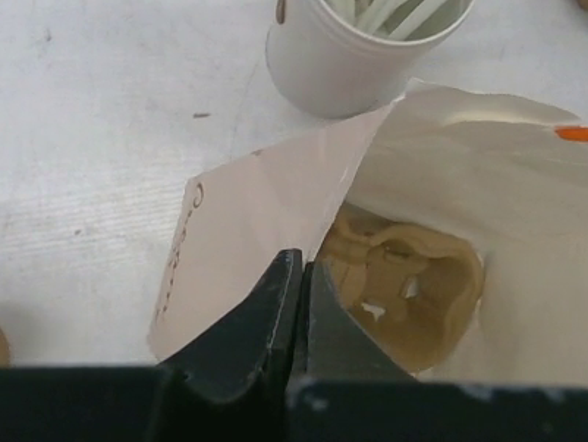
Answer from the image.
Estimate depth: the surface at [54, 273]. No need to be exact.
16in.

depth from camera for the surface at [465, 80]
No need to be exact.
19in.

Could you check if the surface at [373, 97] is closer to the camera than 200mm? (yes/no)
No.

